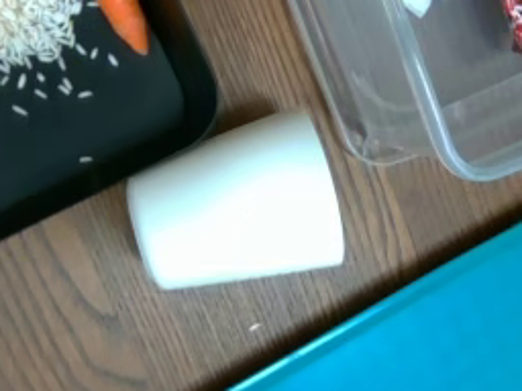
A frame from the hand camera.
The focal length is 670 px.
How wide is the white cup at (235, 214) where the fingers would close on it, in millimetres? 86 millimetres.
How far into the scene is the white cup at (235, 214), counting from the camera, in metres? 0.277 metres.
